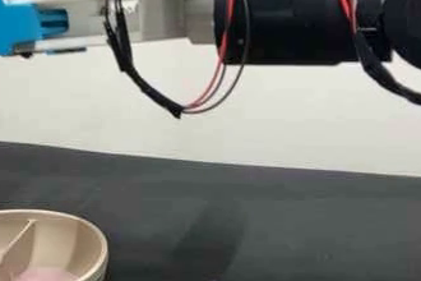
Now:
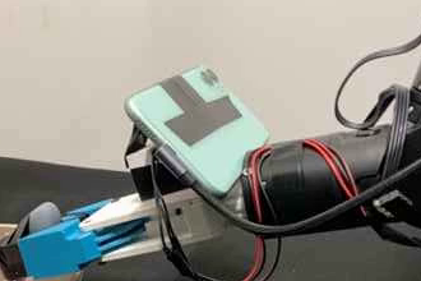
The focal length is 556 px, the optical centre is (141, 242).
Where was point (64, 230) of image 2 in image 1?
moved
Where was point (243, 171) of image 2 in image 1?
moved
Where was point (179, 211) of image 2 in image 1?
moved
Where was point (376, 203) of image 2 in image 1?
moved
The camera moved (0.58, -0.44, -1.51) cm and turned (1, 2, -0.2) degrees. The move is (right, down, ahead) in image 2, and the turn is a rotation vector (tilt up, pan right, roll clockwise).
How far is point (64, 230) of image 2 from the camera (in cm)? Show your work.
Same point in image 1: it moved, so can't triangulate
Estimated depth: about 37.3 cm
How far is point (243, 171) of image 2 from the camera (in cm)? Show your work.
Same point in image 1: it moved, so can't triangulate
Estimated depth: about 34.1 cm
